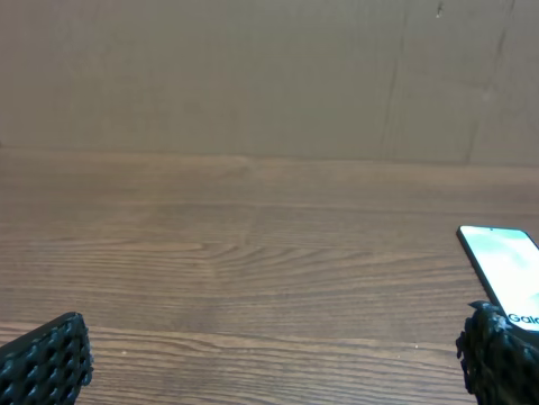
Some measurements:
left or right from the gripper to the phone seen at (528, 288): Right.
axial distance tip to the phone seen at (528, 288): 0.199 m.
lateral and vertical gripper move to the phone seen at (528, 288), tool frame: 0.246 m right, 0.149 m down.
